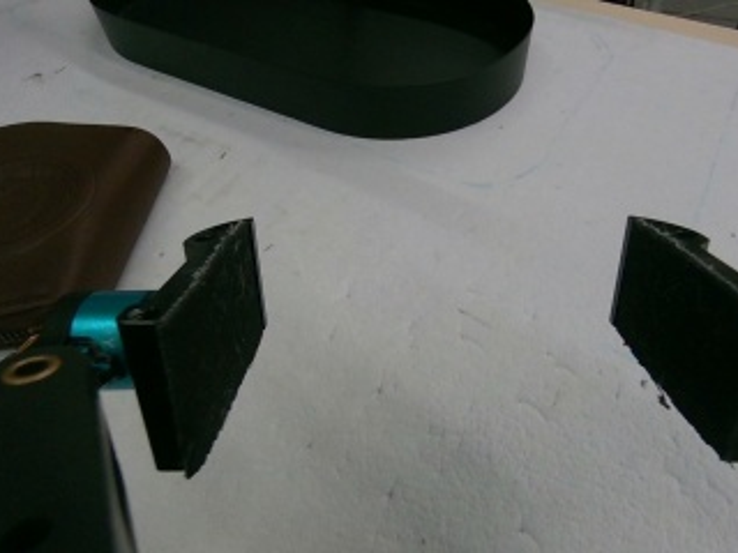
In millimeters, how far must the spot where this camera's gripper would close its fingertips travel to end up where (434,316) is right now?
71

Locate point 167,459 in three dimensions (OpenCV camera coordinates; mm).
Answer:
(-30, 28, 78)

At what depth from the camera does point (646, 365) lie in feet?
0.313

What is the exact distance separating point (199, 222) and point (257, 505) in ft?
0.412

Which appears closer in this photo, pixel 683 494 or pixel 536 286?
pixel 683 494

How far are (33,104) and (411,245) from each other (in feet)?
0.800

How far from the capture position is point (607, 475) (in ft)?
0.463

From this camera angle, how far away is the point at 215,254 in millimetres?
92

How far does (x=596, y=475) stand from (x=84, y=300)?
13.7 centimetres

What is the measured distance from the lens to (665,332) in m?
0.089

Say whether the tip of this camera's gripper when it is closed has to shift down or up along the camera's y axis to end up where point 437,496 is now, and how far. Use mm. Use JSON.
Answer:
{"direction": "down", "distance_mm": 56}

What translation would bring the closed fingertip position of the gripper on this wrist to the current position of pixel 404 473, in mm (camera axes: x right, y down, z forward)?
(-5, 52, 35)

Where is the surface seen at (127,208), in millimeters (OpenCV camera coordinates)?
(-97, -27, 207)

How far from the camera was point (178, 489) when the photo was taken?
0.490 ft

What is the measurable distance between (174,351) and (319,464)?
3.52 inches

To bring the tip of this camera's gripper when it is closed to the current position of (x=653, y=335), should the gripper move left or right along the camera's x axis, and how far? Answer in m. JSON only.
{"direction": "right", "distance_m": 0.039}

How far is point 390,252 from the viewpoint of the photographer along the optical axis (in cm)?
20.4

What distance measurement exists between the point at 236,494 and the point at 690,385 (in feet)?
0.399

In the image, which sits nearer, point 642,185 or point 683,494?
point 683,494

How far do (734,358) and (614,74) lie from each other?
0.261 metres

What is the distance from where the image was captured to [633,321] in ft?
0.326

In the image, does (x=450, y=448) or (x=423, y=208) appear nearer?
(x=450, y=448)

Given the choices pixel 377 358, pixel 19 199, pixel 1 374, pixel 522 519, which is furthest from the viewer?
pixel 19 199

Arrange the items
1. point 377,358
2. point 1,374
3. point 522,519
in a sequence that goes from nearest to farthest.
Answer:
1. point 1,374
2. point 522,519
3. point 377,358

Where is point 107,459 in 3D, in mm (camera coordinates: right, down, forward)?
(-28, 20, 56)

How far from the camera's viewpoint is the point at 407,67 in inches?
11.73

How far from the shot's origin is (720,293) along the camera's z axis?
75mm
